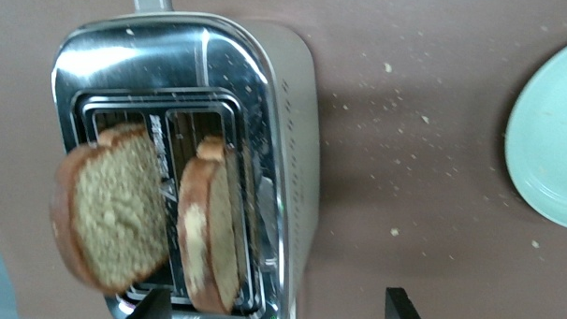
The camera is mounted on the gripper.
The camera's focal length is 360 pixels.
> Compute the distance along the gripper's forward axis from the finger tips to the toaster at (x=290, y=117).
Only counting the approach direction, the toaster at (x=290, y=117) is forward of the fingertip plane by 89 mm.
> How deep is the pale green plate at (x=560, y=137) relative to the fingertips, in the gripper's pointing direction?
The axial distance from the jaws to the pale green plate at (x=560, y=137) is 189 mm.
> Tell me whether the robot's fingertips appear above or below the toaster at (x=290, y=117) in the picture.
In the picture, the robot's fingertips are below the toaster at (x=290, y=117).
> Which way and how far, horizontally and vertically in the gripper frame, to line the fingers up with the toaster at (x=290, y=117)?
In the gripper frame, pointing the fingers straight at the toaster at (x=290, y=117) calls for a shift of 2 mm right and 83 mm up.
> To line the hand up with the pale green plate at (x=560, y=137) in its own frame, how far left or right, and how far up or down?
In the tool frame, pointing the fingers straight at the pale green plate at (x=560, y=137) calls for a shift of 259 mm right and 67 mm up.
